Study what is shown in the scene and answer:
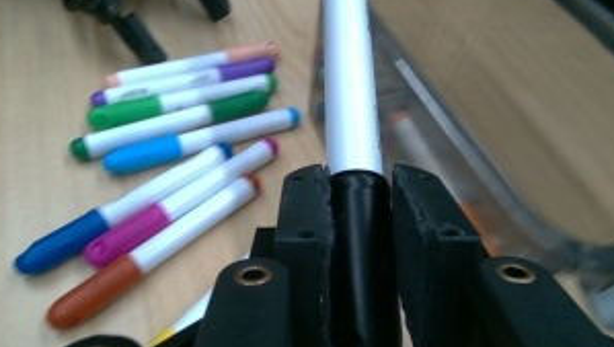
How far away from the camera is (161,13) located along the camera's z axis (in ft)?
1.28

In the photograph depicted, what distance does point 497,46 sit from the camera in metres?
0.33

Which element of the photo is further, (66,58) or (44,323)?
(66,58)

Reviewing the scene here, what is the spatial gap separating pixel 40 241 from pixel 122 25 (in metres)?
0.16

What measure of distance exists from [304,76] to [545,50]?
0.590 feet

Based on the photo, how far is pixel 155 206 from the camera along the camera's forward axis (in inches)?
10.21

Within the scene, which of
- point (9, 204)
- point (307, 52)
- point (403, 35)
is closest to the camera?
point (9, 204)

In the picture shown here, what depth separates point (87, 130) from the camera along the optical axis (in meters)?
0.30

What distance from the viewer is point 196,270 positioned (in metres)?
0.26

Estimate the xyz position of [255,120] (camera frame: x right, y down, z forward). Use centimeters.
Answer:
(-3.6, -3.7, 31.4)

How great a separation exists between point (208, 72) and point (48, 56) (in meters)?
0.12

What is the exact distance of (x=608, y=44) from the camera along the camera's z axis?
26.0cm

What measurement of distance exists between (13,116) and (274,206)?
182 millimetres

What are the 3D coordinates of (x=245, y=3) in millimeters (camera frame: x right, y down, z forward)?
(-58, -160, 420)

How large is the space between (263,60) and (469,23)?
0.16m

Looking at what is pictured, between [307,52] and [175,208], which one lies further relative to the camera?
[307,52]

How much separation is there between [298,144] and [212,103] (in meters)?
0.07

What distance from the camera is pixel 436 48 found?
370 mm

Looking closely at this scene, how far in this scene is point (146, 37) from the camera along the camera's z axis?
0.32 meters

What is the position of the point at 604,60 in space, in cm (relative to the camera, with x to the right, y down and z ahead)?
(18.2, -6.9, 26.5)

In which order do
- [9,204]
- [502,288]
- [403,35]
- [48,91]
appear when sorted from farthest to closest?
[403,35] > [48,91] > [9,204] > [502,288]

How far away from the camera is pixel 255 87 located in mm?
335

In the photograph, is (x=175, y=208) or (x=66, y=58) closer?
(x=175, y=208)
